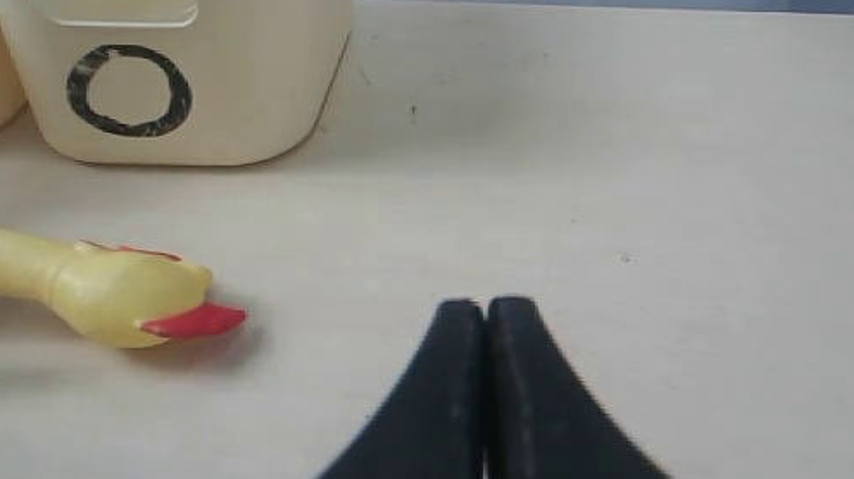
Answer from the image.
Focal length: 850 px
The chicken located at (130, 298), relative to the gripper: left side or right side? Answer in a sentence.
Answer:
I'd say left.
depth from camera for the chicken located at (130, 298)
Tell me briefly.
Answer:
About 348 mm from the camera.
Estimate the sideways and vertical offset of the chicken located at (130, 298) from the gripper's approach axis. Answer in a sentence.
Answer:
Go 141 mm to the left and 113 mm down.
